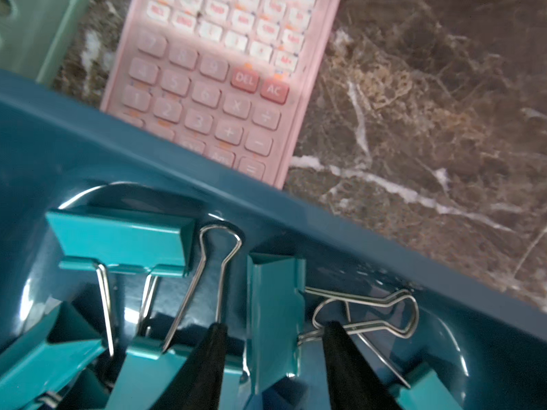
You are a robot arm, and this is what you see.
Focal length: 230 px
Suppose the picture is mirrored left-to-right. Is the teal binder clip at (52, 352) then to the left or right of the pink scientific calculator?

Right

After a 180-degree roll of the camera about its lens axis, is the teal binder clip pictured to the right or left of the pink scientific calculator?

Right

